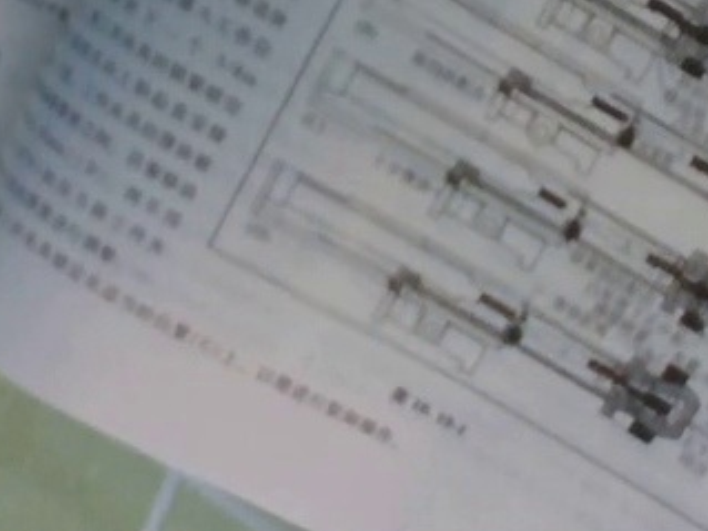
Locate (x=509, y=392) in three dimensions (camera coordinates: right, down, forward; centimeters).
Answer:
(2.5, 2.1, 21.7)

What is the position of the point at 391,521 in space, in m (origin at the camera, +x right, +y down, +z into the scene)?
(0.006, 0.042, 0.223)

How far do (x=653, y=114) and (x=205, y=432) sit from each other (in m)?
0.090

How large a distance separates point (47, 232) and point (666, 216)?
103 millimetres

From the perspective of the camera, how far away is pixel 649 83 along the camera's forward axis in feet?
0.680

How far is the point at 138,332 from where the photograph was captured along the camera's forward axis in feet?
0.742

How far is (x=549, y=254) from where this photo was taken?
0.698 ft

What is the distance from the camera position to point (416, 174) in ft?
0.703

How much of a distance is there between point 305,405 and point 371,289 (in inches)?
0.88

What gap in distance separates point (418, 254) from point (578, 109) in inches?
1.35

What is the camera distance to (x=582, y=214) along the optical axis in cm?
21.1

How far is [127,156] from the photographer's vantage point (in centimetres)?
22.6

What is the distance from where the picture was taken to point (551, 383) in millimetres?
216

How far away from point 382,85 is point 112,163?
0.048 metres

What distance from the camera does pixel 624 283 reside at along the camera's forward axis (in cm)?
21.2

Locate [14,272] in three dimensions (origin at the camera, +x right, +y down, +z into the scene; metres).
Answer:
(-0.057, 0.001, 0.234)

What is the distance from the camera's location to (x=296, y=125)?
0.712 feet

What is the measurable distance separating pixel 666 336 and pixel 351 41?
0.069m
